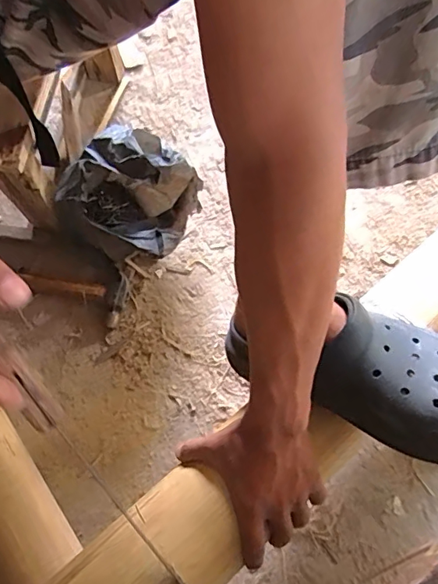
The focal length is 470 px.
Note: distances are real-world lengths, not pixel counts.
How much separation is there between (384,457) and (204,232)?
407mm

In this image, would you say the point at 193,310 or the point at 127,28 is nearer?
the point at 127,28

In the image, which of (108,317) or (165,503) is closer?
(165,503)

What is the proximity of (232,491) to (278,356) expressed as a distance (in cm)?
16.3

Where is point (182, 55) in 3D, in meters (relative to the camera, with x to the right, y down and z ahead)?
(-0.062, -0.404, 0.798)

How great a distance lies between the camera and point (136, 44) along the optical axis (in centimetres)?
79.7

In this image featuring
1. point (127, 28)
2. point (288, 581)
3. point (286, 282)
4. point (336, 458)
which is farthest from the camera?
point (288, 581)

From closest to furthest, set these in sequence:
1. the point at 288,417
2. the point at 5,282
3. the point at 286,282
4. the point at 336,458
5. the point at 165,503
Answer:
the point at 5,282, the point at 286,282, the point at 288,417, the point at 165,503, the point at 336,458

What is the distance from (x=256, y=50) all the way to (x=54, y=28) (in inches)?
9.92

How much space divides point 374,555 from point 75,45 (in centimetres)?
66.4

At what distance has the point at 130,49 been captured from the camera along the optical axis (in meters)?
0.80

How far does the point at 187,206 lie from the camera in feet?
2.15

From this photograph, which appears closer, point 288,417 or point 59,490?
point 288,417

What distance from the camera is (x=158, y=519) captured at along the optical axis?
43.1cm

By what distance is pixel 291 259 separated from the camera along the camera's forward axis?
0.29 meters

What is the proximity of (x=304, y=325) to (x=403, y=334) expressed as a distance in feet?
0.55

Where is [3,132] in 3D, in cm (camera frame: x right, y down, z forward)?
(-23.2, -17.2, 50.3)

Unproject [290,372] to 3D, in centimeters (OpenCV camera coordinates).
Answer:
(5.5, 6.2, 35.8)

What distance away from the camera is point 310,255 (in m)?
0.29

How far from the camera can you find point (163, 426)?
0.64m

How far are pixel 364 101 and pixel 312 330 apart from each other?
0.16 m

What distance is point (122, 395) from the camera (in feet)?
2.12

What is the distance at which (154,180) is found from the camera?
0.56 meters
